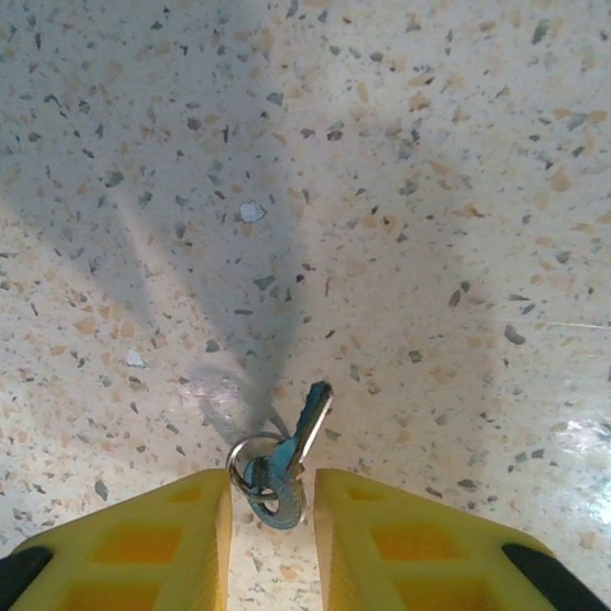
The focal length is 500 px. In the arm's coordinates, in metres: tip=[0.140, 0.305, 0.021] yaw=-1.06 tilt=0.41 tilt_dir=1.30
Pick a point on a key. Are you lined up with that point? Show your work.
Key: at (292, 446)
Spot straight below the gripper: (284, 474)
Error right in the image ≈ 0.001 m
Error up in the image ≈ 0.006 m
Image right, in the arm's axes = (cos(yaw), sin(yaw)) = (cos(-1.06), sin(-1.06)) = (0.489, -0.872)
Image up, in the arm's axes = (-sin(yaw), cos(yaw)) = (0.872, 0.489)
Move = error right · image right + error up · image up = 0.001 · (0.489, -0.872) + 0.006 · (0.872, 0.489) = (0.006, 0.002) m
Goal = tip + move = (0.140, 0.305) + (0.006, 0.002) = (0.146, 0.307) m
Distance to move = √(0.006² + 0.002²) = 0.006 m
Lined up (within 0.02 m)? 0.006 < 0.02, so yes
